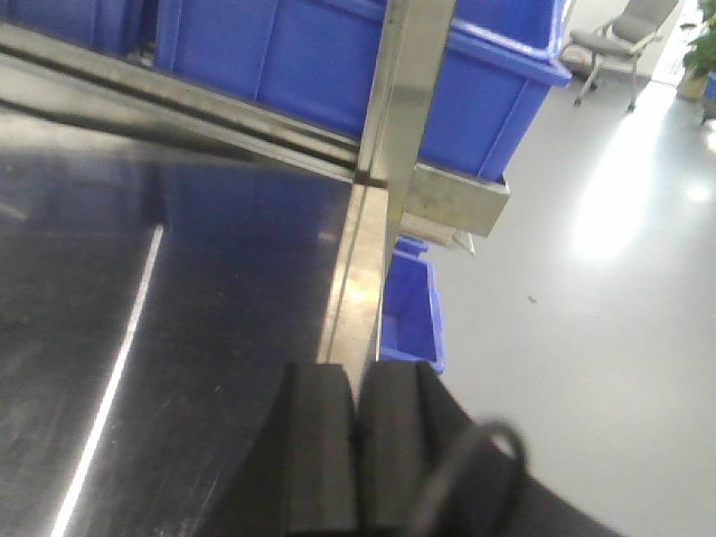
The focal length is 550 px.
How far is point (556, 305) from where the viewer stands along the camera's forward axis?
71.76 inches

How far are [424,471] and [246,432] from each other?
0.268 metres

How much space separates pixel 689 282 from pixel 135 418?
2262 mm

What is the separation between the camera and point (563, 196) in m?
2.586

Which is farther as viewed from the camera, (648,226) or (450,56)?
(648,226)

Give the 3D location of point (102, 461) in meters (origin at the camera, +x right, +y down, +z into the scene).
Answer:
(-0.136, 0.113, 0.295)

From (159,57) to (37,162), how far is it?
0.653 ft

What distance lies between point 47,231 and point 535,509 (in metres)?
0.466

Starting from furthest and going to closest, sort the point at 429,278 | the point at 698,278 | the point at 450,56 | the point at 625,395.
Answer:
the point at 698,278, the point at 625,395, the point at 429,278, the point at 450,56

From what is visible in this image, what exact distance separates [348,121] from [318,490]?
635 mm

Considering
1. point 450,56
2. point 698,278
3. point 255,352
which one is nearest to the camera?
point 255,352

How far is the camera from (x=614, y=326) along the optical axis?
1787 millimetres

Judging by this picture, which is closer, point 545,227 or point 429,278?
point 429,278

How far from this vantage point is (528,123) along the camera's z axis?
0.685 meters

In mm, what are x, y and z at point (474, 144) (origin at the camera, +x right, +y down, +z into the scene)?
(147, -132, 700)

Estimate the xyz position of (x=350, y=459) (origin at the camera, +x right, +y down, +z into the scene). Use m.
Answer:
(-0.001, 0.033, 0.087)

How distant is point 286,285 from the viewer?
0.454m

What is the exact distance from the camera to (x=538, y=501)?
0.072 m

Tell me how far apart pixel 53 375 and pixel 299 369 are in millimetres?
285

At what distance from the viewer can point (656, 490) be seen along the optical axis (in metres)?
1.276

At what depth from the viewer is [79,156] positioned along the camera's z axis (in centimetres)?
55.9

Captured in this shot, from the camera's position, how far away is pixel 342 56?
64.5 centimetres

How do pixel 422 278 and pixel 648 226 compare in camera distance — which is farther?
pixel 648 226
